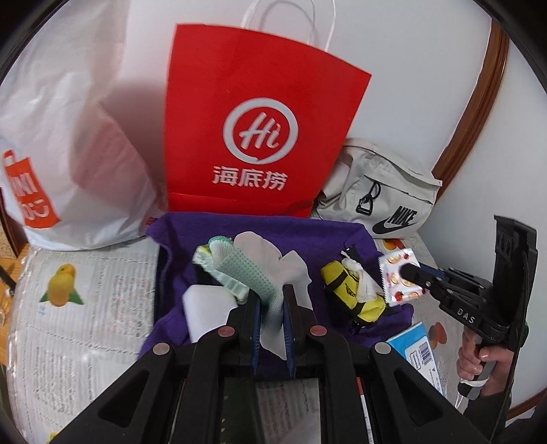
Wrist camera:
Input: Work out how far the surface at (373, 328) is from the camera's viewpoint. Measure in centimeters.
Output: about 26.1 cm
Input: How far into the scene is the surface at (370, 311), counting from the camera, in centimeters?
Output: about 25.0 cm
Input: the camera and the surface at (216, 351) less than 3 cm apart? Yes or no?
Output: no
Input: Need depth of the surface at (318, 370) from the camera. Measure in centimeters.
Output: about 6.3 cm
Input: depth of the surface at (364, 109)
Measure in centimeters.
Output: about 33.6 cm
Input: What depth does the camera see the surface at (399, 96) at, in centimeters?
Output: about 31.4 cm
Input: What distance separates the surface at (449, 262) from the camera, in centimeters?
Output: about 50.2 cm
